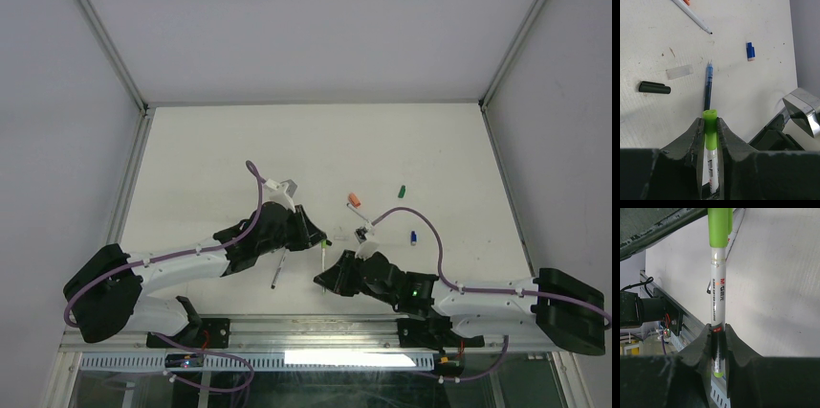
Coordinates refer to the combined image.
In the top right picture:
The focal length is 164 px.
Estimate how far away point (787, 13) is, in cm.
51.5
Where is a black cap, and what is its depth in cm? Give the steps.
Pixel: (654, 88)
Endpoints: (639, 86), (670, 88)
Size in pixels = sqrt((670 - 639)**2 + (88 - 86)**2) = 31 px
Actual size ~ 4.1 cm
Depth = focal length * actual size / size in pixels = 164 * 4.1 / 31 = 21.7 cm
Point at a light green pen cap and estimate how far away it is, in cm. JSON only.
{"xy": [710, 125], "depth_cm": 13.9}
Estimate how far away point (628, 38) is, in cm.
19.3
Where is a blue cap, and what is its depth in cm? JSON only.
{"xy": [750, 50], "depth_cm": 35.9}
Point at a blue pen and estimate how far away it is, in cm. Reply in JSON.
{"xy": [708, 85], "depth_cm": 28.0}
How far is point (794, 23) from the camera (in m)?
0.570
